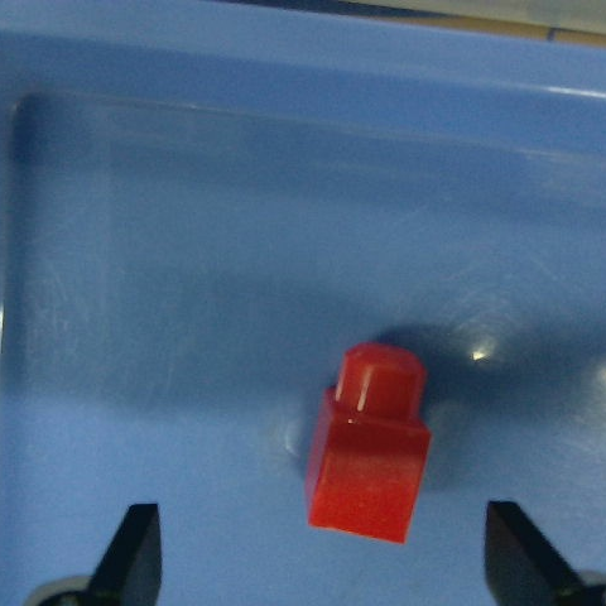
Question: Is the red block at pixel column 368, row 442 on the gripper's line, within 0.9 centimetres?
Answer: nope

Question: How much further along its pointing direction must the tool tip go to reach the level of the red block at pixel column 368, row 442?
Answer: around 2 centimetres

